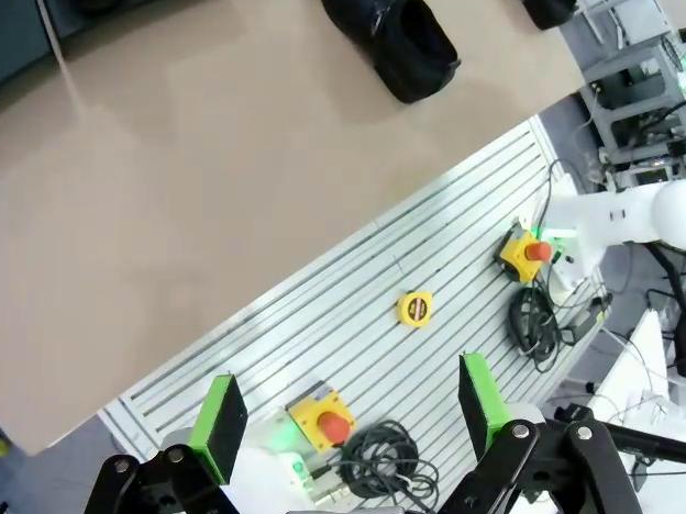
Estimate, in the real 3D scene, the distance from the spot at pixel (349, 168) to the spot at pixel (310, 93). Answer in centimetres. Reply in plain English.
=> That's roughly 10.6 centimeters.
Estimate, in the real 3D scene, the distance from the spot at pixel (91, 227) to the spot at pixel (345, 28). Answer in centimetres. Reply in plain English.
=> That's roughly 40.1 centimeters.
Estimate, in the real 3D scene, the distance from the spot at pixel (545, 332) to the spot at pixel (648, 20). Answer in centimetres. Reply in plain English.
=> That's roughly 336.1 centimeters.
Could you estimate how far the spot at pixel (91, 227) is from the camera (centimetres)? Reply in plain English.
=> The spot at pixel (91, 227) sits about 36.4 centimeters away.
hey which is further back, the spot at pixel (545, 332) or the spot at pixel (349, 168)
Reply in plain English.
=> Farther: the spot at pixel (545, 332)
